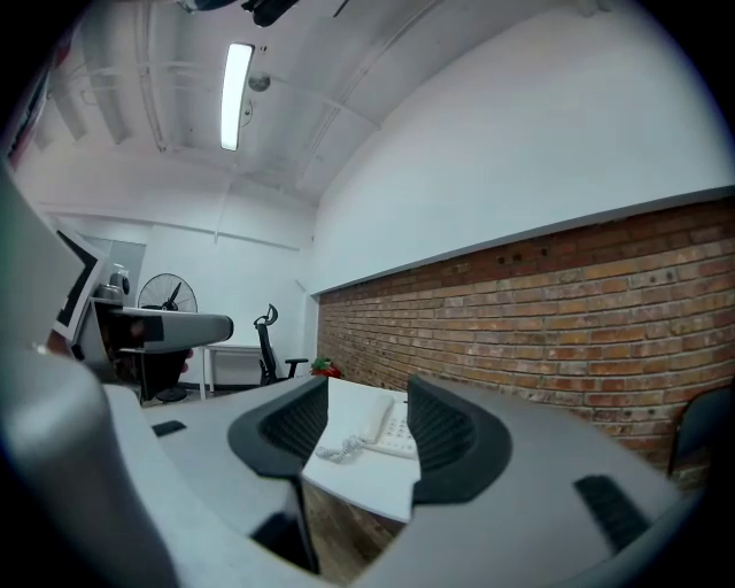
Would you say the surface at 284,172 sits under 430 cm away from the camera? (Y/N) Y
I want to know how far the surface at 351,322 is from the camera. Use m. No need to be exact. 1.66 m
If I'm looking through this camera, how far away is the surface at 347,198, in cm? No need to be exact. 179 cm
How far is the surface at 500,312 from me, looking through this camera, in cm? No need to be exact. 65 cm
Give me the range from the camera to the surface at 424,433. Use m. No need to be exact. 0.08 m
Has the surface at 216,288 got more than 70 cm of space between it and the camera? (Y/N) Y
